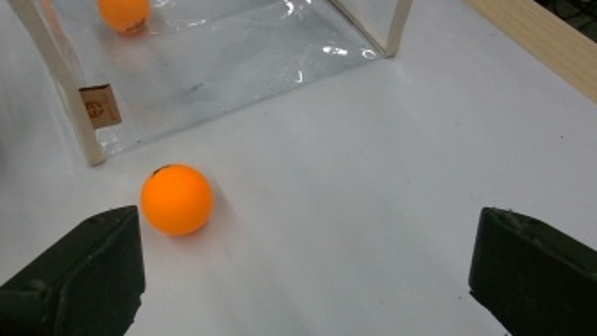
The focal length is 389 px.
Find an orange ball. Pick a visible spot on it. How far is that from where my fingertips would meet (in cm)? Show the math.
Where the fingertips would meet: at (304, 231), depth: about 11.2 cm
Orange ball: at (175, 201), depth: about 20.3 cm
Ahead = object depth - fingertip depth = 20.3 - 11.2 = 9.1 cm
Right of the fingertips: about -6.0 cm
Down from the fingertips: about -0.9 cm
Total distance = sqrt(ahead^2 + right^2 + down^2) = sqrt(9.1^2 + (-6.0)^2 + (-0.9)^2) = 10.9 cm
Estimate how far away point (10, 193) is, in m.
0.244
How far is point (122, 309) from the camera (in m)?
0.081
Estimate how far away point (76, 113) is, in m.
0.217
